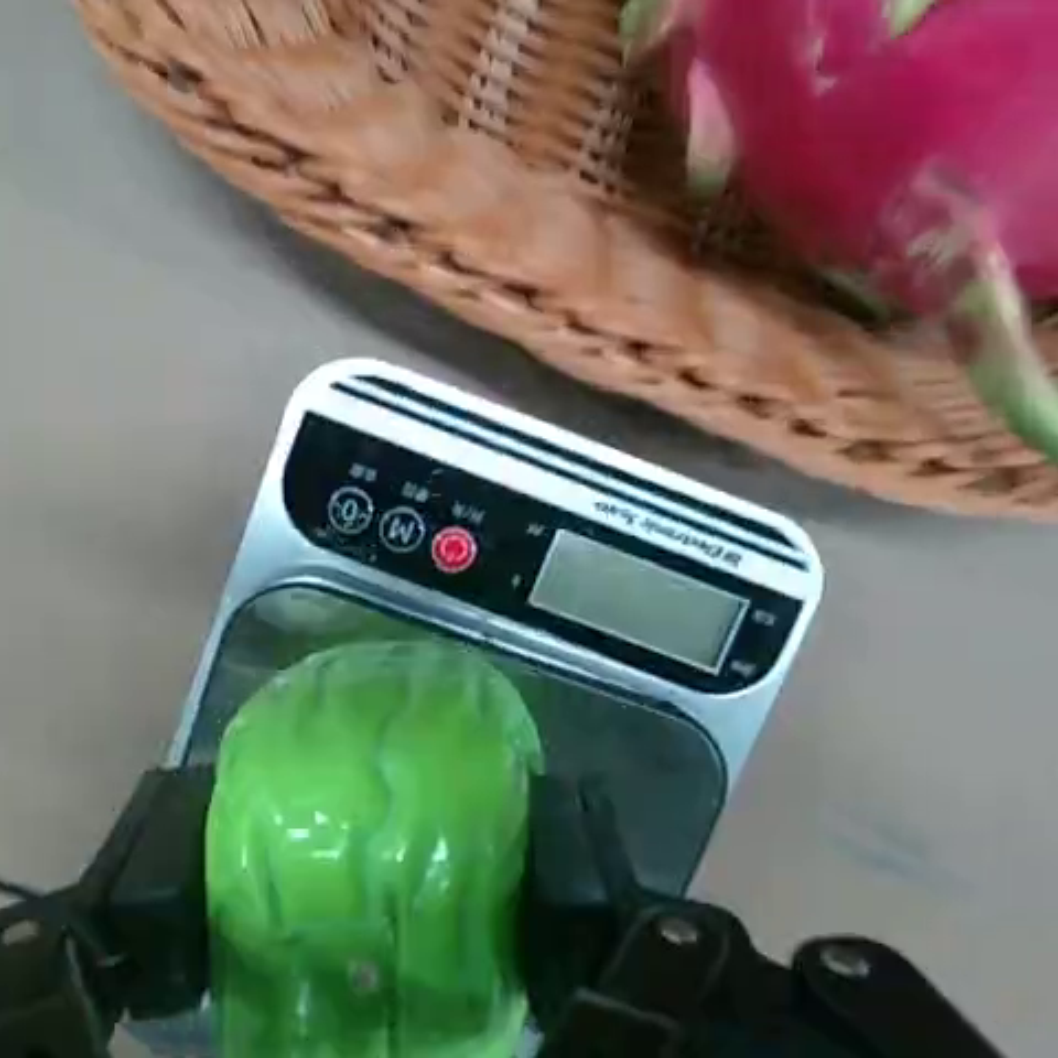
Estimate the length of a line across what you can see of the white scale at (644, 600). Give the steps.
True size ≈ 14.7 cm
Edge pixels: (238, 550), (762, 726)
Apparent size = √((762 - 238)² + (726 - 550)²) = 553 px
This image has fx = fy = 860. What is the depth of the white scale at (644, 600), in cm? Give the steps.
Distance = focal length · true size / apparent size = 860 · 14.7 / 553 = 22.9 cm
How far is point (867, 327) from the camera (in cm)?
20.9
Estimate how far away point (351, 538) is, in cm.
22.3
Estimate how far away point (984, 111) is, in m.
0.12
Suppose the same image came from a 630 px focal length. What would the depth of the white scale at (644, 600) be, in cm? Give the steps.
Distance = focal length · true size / apparent size = 630 · 14.7 / 553 = 16.7 cm
